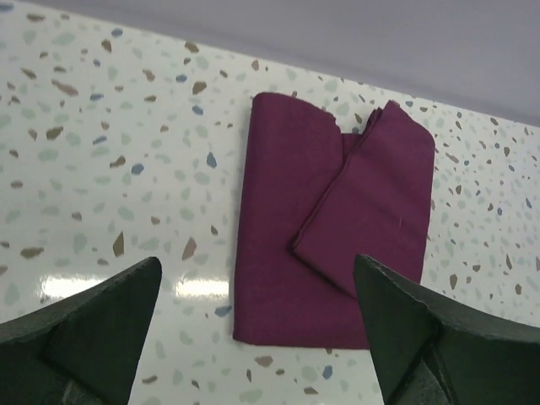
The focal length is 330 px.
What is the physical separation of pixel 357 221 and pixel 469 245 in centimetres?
23.7

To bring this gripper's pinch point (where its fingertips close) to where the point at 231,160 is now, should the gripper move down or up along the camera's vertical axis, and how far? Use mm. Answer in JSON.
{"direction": "up", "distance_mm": 82}

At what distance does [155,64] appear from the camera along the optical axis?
434 mm

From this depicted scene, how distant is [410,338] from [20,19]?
0.521 metres

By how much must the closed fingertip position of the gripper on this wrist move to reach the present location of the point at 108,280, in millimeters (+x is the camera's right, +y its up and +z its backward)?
(-49, -1, 37)

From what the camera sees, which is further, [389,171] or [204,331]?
[389,171]

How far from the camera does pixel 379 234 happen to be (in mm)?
435

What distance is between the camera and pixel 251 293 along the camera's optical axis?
36.1 centimetres

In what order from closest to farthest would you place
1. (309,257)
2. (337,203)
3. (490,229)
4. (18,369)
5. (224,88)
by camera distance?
(18,369), (309,257), (337,203), (224,88), (490,229)

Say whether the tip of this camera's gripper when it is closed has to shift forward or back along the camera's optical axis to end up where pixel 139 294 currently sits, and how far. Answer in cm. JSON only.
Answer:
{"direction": "back", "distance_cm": 2.6}

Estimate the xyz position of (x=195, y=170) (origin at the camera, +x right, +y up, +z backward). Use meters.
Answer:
(-0.099, 0.043, -0.407)

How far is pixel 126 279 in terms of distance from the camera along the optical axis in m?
0.112

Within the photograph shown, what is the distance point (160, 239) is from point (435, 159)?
1.528 ft

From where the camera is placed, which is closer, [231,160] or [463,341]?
[463,341]

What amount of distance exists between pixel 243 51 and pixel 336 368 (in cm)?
46.0

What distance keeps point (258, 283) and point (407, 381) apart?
0.925 feet

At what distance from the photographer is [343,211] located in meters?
0.424

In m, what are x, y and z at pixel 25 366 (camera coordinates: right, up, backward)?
(-0.050, -0.032, -0.066)

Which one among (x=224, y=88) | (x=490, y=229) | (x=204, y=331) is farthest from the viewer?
(x=490, y=229)

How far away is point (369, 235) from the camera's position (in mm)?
429

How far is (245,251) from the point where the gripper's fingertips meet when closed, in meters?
0.229

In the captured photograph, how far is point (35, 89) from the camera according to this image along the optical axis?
1.213 ft

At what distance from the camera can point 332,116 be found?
1.549 ft

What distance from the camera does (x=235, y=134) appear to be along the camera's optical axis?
44.3 cm

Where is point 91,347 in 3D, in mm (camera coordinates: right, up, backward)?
(-50, -39, -89)
